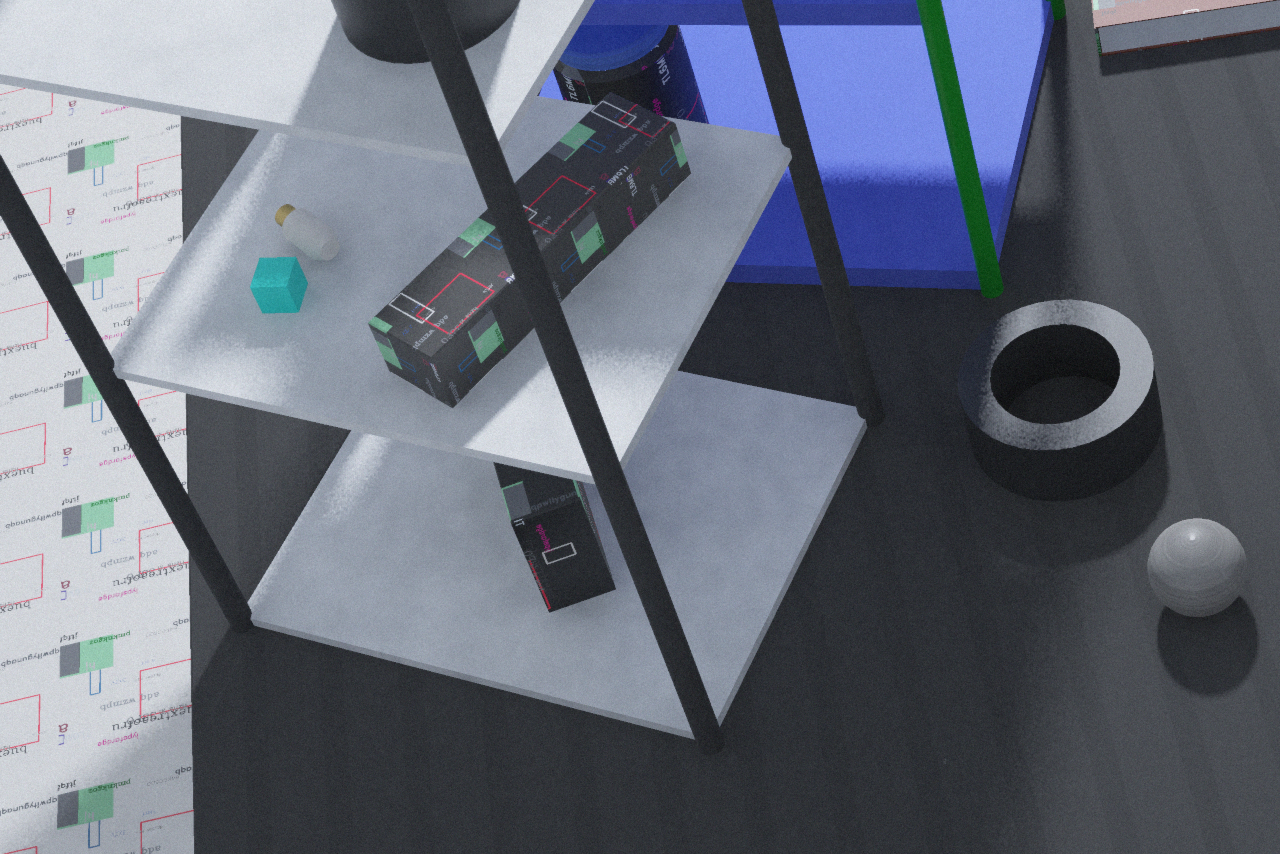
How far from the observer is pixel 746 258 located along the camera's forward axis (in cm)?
199.1

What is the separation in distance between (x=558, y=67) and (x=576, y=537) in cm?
32.5

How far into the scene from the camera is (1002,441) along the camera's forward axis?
5.935 ft

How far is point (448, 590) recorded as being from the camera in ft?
6.192

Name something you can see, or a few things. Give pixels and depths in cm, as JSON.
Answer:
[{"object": "box", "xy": [570, 231], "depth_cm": 166.7}]

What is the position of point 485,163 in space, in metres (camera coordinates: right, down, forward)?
(-0.070, -0.119, 1.415)

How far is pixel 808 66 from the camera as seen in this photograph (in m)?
2.089

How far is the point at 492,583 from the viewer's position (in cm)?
188.3

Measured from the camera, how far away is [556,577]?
1.836 m

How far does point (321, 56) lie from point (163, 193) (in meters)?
1.833

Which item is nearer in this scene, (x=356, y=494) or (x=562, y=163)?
(x=562, y=163)

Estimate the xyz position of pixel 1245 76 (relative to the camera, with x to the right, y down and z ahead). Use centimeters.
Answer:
(38.8, -22.4, 201.4)

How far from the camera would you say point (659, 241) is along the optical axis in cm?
169.9

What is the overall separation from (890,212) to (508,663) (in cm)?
38.9

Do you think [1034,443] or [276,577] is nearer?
[1034,443]

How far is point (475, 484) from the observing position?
1.936m

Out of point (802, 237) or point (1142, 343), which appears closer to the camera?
point (1142, 343)

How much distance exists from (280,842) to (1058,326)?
1.788 ft
